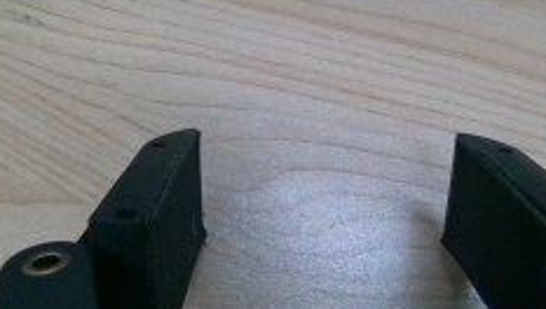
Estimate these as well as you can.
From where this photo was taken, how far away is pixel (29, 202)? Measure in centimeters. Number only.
11.3
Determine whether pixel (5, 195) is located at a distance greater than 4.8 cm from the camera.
Yes
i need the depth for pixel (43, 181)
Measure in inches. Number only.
4.5
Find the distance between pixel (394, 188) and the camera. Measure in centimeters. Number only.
11.6
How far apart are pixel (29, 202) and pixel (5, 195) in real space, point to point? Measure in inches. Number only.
0.2
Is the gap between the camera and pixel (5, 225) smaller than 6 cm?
No
